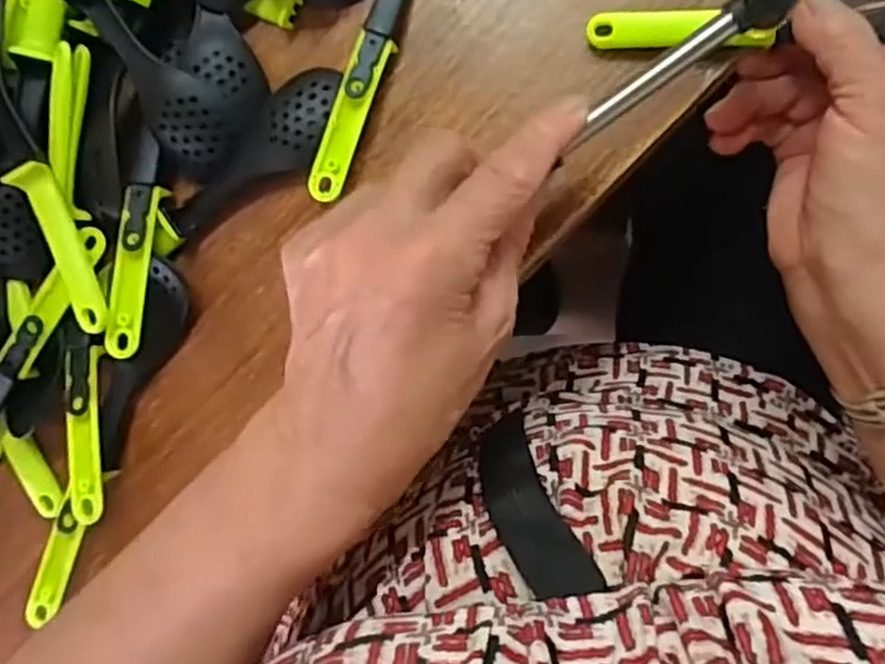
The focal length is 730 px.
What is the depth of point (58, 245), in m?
0.312
